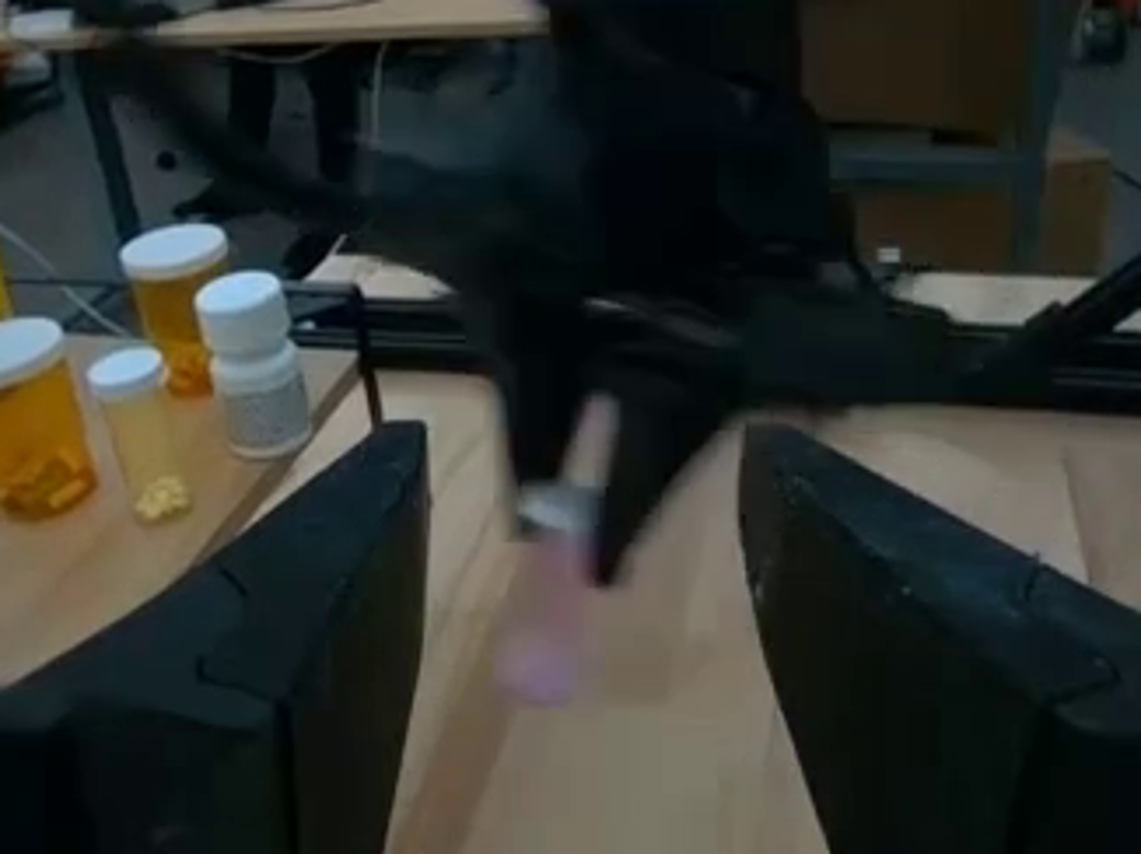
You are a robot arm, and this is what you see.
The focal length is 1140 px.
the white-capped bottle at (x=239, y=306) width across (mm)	35
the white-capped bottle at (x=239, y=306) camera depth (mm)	433
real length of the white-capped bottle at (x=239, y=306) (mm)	75
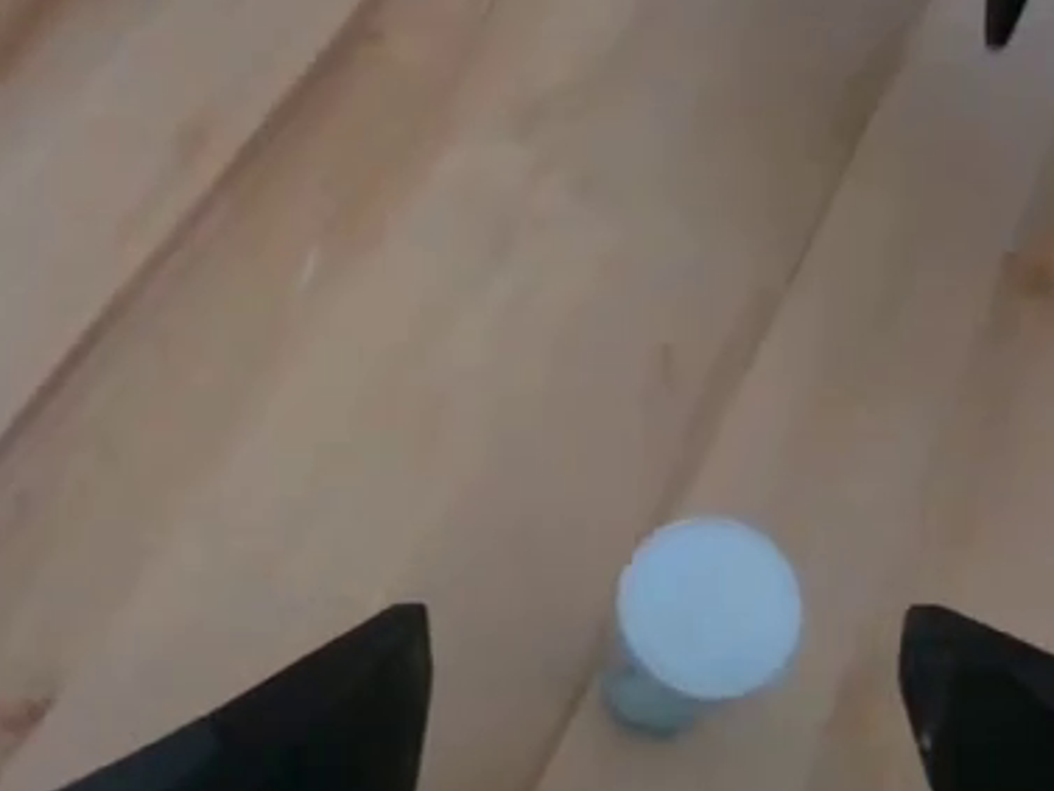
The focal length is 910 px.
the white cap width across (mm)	29
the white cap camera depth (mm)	141
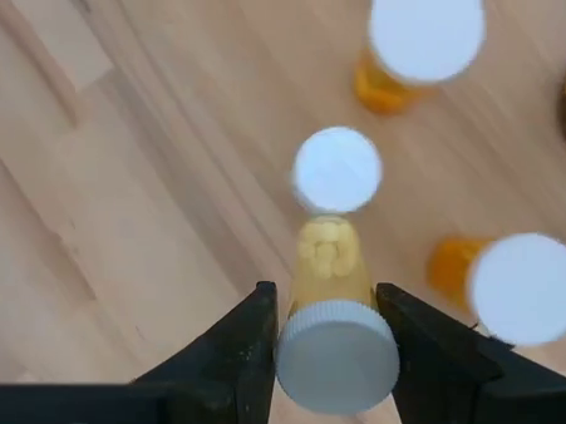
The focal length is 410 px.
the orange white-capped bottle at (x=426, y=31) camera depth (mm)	152
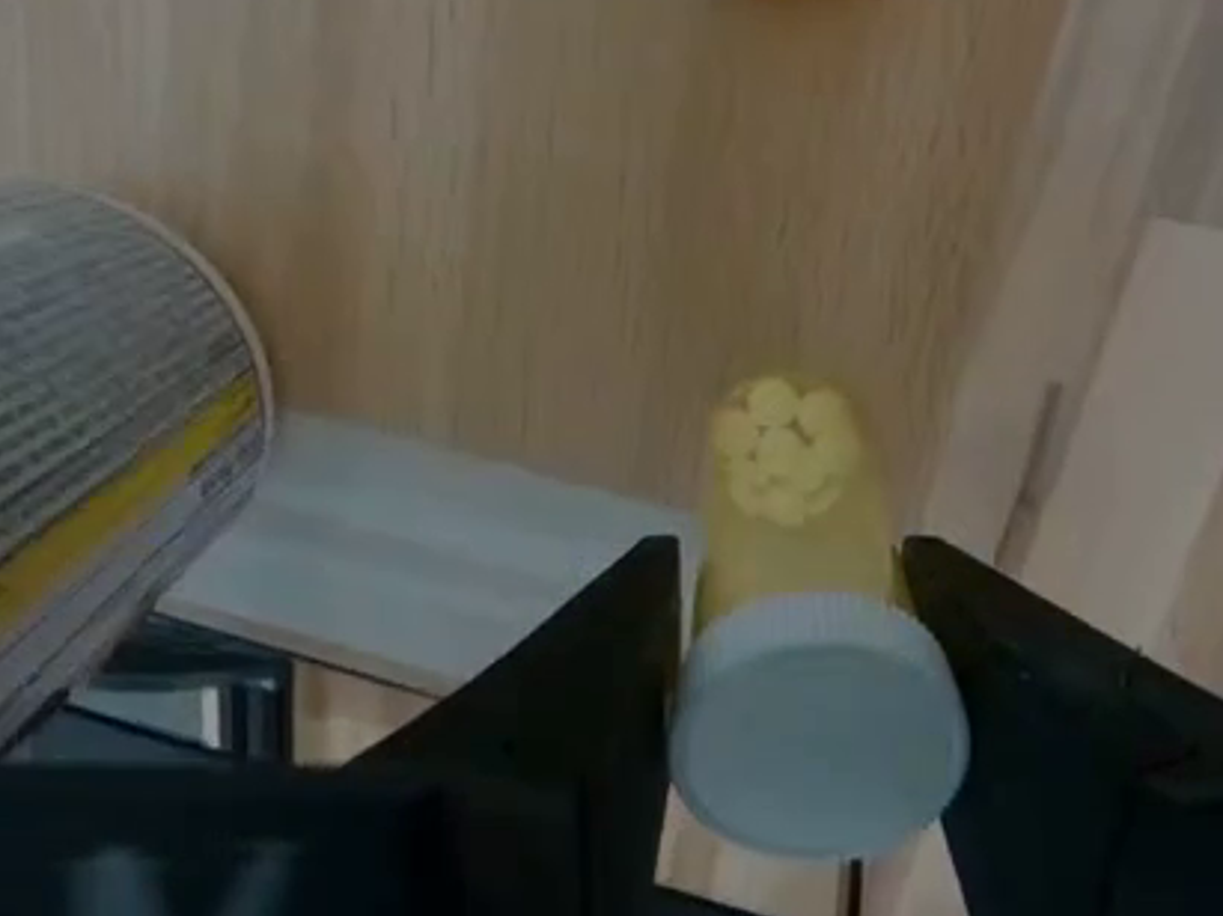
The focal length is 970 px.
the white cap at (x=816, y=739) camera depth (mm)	80
